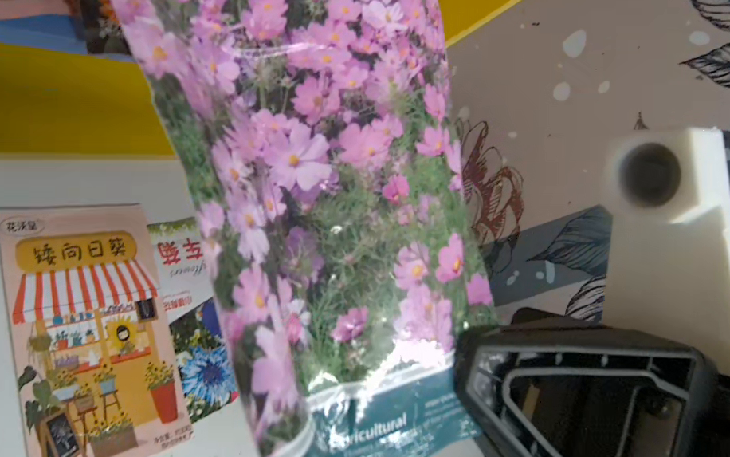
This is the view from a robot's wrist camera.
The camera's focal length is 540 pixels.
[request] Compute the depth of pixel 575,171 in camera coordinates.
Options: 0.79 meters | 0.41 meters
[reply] 0.79 meters
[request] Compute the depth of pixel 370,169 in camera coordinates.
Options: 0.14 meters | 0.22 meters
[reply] 0.14 meters
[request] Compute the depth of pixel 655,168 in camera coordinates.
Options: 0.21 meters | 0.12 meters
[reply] 0.21 meters
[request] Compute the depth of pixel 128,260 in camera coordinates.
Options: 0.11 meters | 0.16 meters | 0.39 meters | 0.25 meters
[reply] 0.39 meters
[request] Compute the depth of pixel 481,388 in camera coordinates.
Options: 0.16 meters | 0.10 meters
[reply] 0.16 meters
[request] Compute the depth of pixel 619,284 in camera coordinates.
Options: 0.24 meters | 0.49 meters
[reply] 0.24 meters
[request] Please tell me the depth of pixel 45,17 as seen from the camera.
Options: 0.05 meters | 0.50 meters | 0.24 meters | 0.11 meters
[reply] 0.24 meters
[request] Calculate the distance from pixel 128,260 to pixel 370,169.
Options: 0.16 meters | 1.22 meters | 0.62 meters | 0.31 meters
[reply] 0.31 meters
